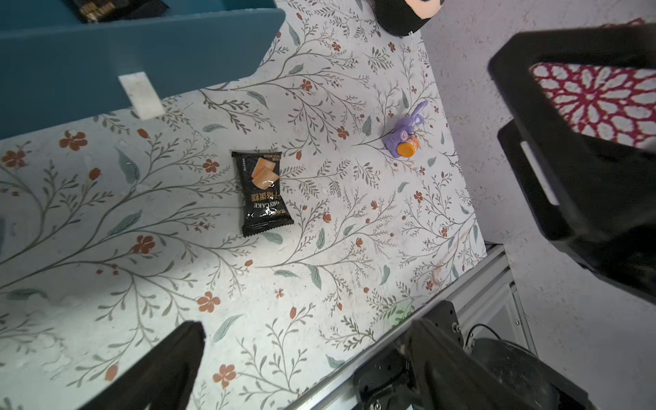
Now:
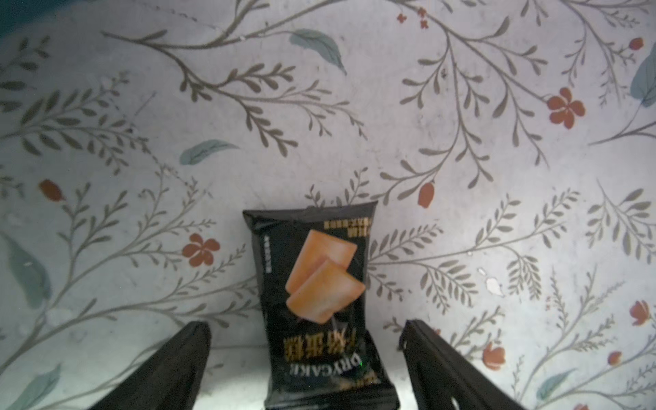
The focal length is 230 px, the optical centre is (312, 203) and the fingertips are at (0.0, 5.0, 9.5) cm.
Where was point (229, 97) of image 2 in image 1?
[223, 109]
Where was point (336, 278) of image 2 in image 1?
[269, 173]
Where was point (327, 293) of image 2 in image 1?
[266, 178]
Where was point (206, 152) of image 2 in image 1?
[214, 128]
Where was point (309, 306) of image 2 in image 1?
[260, 182]
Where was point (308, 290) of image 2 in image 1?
[259, 177]
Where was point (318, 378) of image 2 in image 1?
[264, 208]
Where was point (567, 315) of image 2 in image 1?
[350, 204]
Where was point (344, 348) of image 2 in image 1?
[271, 196]
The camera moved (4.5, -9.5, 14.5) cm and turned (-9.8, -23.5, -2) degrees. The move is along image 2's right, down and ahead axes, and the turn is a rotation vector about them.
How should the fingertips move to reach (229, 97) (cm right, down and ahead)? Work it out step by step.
Match in image 1: (223, 109)
Lens distortion: small
Without the rotation = (223, 109) rotated by (9.8, 23.5, 2) degrees = (322, 66)
Disparity in x = 322 - 229 = 93 px
Pixels from centre = 322 - 312 = 10 px
Depth = (focal length * move right - pixels from centre * move ahead) / disparity = (230 * 4.5 - 10 * 14.5) / 93 = (1035 - 145) / 93 = 890 / 93 = 9.6 cm
Right of the camera: about -3.4 cm
Down from the camera: about -4.1 cm
From the fingertips = (right, down, depth) - fingertips = (-3.4, -4.1, 9.6) - (0.0, 5.0, 9.5) = (-3.4, -9.1, 0.1) cm
Between the fingers? no
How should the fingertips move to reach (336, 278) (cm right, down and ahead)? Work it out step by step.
Match in image 1: (269, 173)
Lens distortion: small
Without the rotation = (269, 173) rotated by (9.8, 23.5, 2) degrees = (367, 131)
Disparity in y = 131 - 278 = -147 px
Pixels from centre = 131 - 203 = -72 px
Depth = (focal length * move down - pixels from centre * move ahead) / disparity = (230 * (-9.5) - (-72) * 14.5) / (-147) = (-2185 - (-1044)) / (-147) = -1141 / (-147) = 7.8 cm
Right of the camera = (x - centre x) * depth / focal length = (336 - 312) * 7.8 / 230 = 0.8 cm
Down from the camera = (y - centre y) * depth / focal length = (278 - 203) * 7.8 / 230 = 2.5 cm
From the fingertips = (right, down, depth) - fingertips = (0.8, 2.5, 7.8) - (0.0, 5.0, 9.5) = (0.8, -2.5, -1.7) cm
Between the fingers? no
